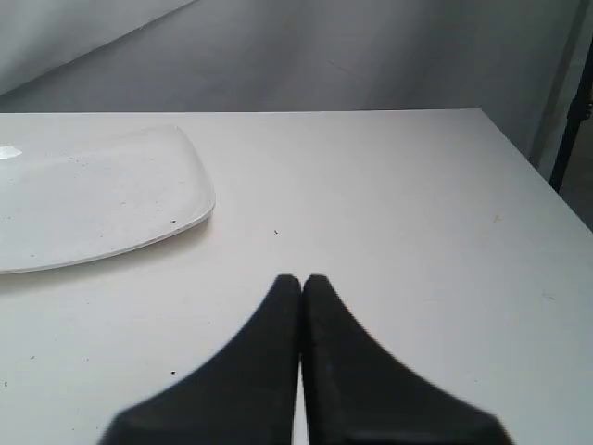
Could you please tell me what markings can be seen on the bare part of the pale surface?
Small dark specks
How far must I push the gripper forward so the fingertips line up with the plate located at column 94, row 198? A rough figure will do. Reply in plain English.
Looking down the gripper's axis, the fingertips are behind the plate located at column 94, row 198 by 345 mm.
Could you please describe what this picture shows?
A white, round-cornered tray or plate sits at the left of a mostly empty white table, with a dark gripper in the foreground and a grey backdrop behind.
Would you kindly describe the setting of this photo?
A white tabletop against a grey backdrop
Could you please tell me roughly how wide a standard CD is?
A standard CD is about 12 centimetres across.
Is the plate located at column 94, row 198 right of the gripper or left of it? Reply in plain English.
The lateral correction needed for the plate located at column 94, row 198 is to the left.
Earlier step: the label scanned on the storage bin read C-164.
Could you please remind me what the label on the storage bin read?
The label on the storage bin read C-164.
